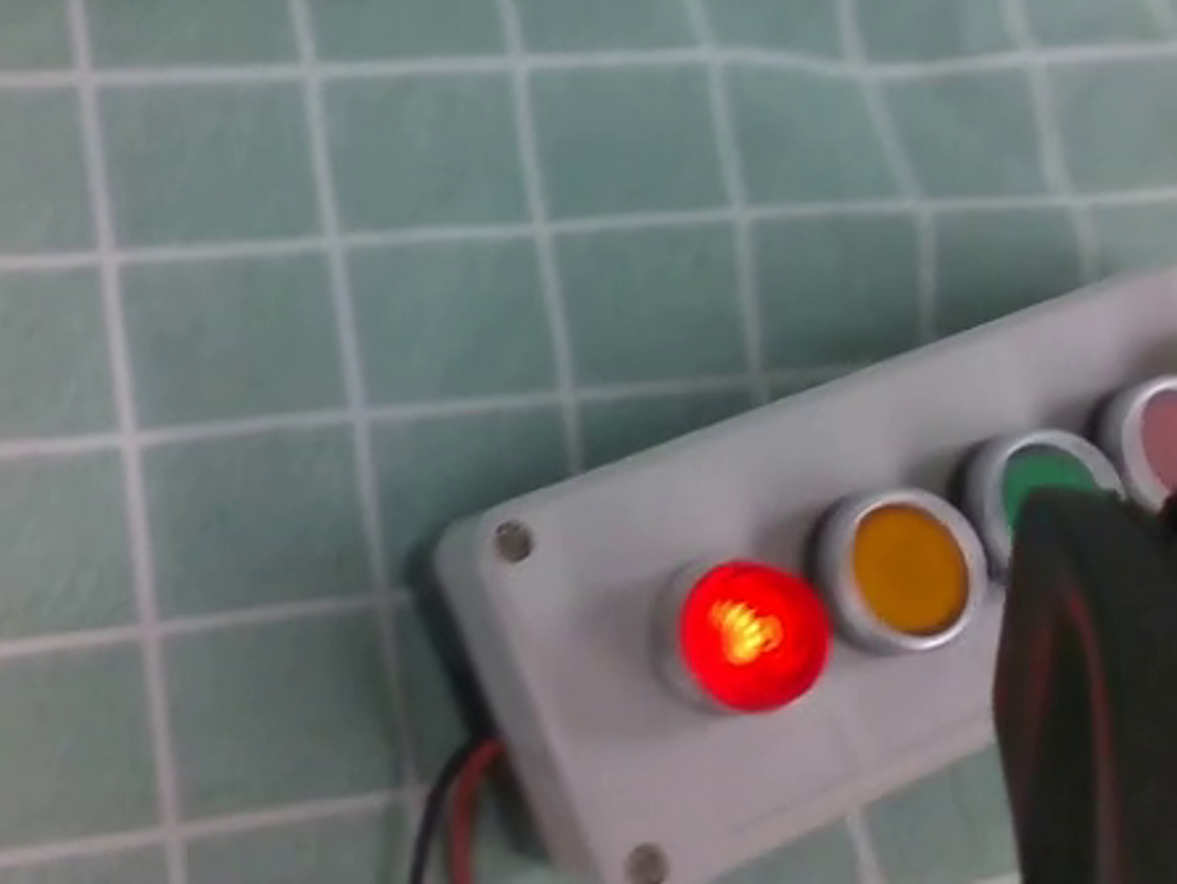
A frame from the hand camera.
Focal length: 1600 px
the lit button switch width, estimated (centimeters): 2.5
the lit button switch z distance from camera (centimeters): 25.9
